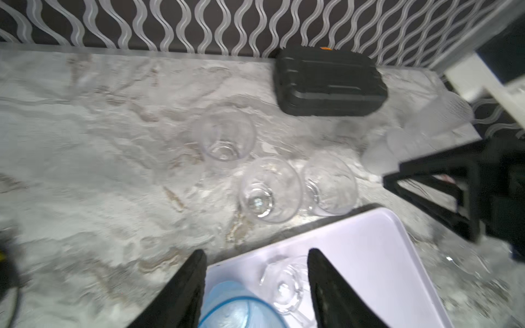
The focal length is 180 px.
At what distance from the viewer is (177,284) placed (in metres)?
0.070

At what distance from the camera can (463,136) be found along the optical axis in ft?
1.667

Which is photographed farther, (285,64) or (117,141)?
(285,64)

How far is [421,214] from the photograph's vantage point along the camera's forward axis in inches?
14.77

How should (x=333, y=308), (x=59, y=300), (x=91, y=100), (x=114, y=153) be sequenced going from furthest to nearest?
(x=91, y=100), (x=114, y=153), (x=59, y=300), (x=333, y=308)

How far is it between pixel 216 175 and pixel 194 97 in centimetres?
15.9

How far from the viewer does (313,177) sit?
1.162 feet

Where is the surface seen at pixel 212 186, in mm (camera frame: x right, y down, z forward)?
(-78, 49, 308)

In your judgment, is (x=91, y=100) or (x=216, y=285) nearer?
(x=216, y=285)

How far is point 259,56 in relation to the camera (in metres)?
0.489

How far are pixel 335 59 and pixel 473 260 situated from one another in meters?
0.465

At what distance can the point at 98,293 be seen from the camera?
0.227 metres

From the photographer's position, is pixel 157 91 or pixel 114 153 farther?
pixel 157 91

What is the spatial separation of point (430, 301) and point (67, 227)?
562 millimetres

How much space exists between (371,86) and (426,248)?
31.7 cm

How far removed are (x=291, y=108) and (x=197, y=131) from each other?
0.623 feet

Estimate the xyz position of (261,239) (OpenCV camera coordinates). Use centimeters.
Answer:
(0.5, 12.6, 29.2)

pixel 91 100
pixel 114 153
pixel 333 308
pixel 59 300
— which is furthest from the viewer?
pixel 91 100

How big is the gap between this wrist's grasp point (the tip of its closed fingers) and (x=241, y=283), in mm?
206

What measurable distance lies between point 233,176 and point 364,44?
1.715 feet

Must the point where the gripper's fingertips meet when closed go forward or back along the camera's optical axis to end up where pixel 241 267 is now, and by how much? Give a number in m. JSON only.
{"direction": "forward", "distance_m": 0.173}

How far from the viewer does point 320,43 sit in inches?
19.48

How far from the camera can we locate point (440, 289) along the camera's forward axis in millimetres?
321

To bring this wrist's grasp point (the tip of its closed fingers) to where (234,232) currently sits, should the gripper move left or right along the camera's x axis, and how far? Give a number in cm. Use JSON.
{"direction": "left", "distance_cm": 3.8}

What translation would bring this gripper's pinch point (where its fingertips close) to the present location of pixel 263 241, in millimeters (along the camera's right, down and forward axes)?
(7, 78, 196)

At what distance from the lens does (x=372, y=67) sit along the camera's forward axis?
0.428 meters

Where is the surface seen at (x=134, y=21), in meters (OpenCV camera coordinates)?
(-0.249, -0.249, 0.368)
